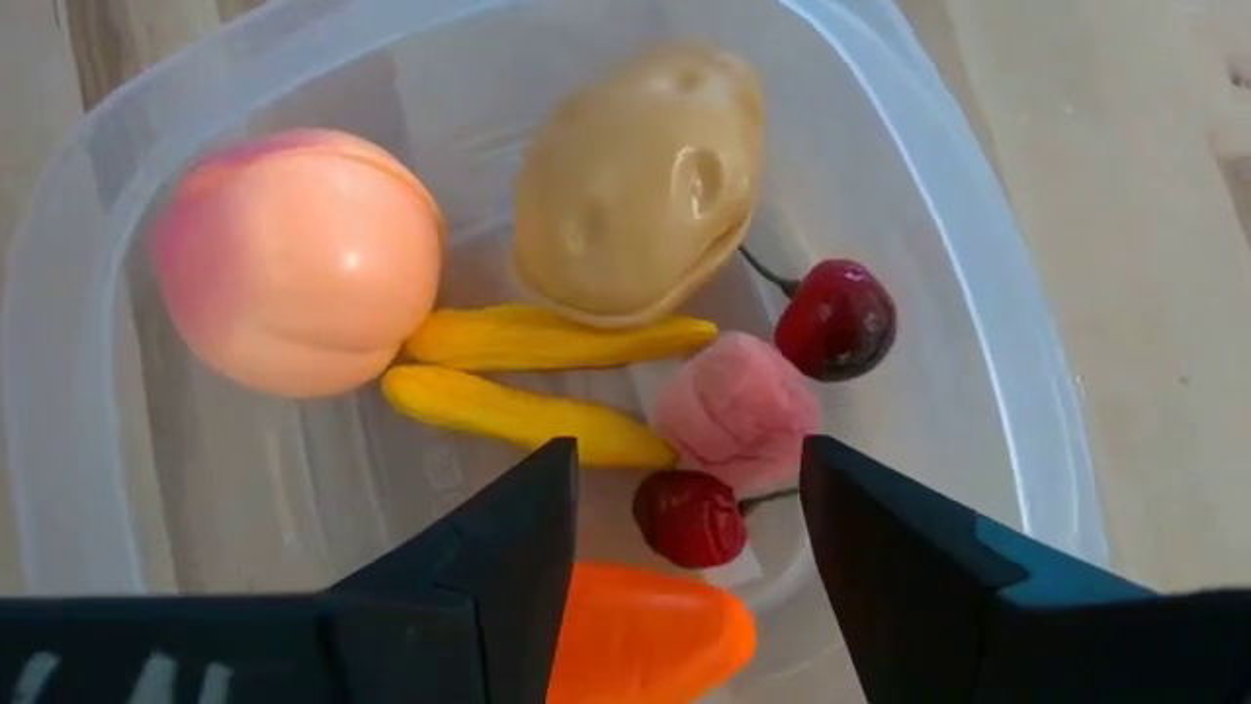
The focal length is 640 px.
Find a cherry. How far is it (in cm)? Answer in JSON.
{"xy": [835, 323], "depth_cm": 11.9}
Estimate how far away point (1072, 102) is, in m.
0.135
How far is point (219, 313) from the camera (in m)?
0.111
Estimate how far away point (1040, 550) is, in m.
0.067
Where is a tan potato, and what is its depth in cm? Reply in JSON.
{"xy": [640, 169], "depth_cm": 10.9}
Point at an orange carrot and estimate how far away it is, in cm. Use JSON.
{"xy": [657, 632], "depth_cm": 11.3}
